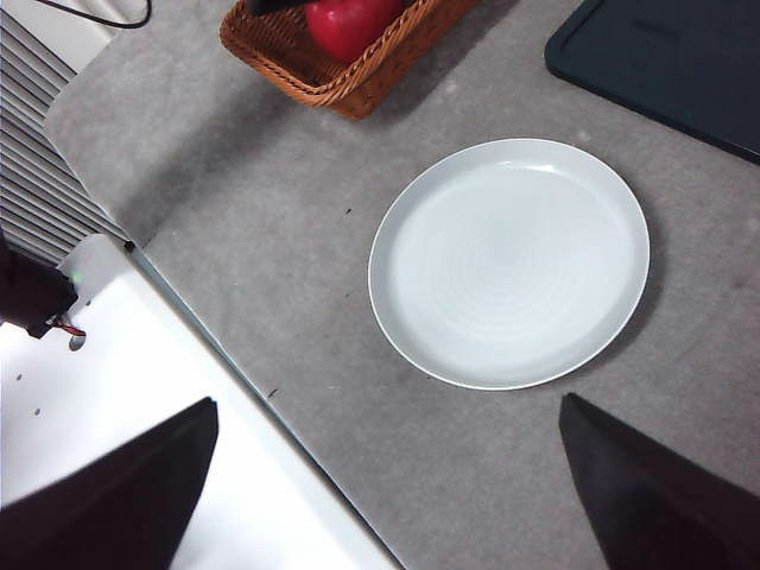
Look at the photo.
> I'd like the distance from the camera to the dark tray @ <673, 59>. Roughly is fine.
About 15 inches.
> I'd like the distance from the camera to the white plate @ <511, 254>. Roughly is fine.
About 15 inches.
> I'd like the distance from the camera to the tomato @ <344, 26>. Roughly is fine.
About 18 inches.
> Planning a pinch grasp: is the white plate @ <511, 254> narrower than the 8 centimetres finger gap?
No.
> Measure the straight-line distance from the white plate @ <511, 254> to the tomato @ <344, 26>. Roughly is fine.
About 10 inches.
